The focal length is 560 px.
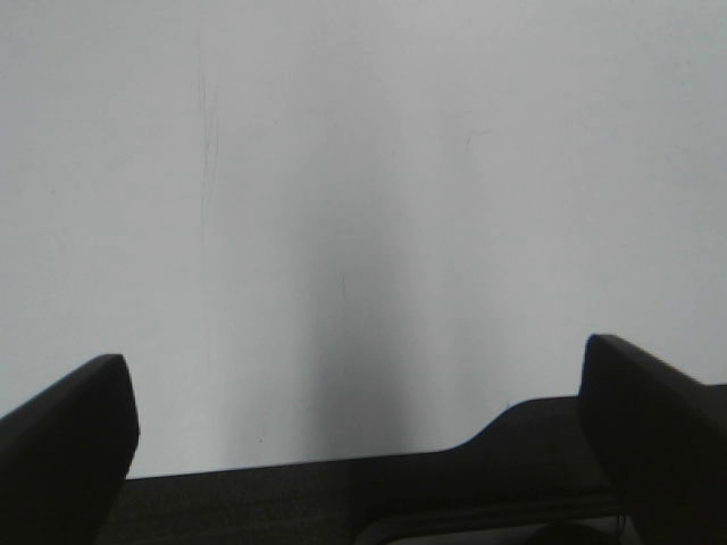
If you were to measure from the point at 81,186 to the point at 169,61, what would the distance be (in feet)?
0.327

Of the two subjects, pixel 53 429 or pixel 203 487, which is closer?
pixel 53 429

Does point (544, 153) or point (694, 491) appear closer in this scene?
point (694, 491)

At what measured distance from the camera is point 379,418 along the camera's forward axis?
332 mm

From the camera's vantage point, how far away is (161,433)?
319mm

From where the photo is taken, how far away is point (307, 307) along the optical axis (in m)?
0.344

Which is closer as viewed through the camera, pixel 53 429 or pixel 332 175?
pixel 53 429

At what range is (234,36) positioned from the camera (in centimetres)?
38.0

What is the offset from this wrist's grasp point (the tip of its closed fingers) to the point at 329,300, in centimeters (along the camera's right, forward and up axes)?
(-1.9, 22.5, -0.1)

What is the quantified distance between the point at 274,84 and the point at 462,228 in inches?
6.21

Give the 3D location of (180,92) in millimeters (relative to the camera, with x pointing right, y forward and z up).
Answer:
(-118, 368, 101)

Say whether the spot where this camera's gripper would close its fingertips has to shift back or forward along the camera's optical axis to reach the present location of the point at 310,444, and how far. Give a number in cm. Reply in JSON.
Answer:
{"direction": "forward", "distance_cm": 20.4}

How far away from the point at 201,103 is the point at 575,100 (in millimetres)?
255

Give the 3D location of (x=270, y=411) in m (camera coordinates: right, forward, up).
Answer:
(-0.053, 0.327, -0.095)

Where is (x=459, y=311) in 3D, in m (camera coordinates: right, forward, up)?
(0.062, 0.352, -0.040)

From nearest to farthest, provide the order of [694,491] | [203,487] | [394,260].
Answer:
1. [694,491]
2. [203,487]
3. [394,260]

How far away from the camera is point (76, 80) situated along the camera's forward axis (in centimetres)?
36.3

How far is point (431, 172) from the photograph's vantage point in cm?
37.2

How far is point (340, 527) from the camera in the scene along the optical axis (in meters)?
0.317

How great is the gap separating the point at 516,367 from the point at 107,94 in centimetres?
31.1

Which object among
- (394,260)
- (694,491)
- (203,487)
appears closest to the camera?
(694,491)

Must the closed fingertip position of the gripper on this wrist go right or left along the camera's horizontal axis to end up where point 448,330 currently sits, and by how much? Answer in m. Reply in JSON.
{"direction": "right", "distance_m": 0.054}

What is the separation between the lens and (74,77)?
36.3 centimetres

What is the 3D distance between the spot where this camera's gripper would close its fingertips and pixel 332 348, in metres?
0.221

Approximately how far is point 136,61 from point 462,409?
30.3cm

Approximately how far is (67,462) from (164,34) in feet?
1.122

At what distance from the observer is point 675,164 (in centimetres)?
38.9
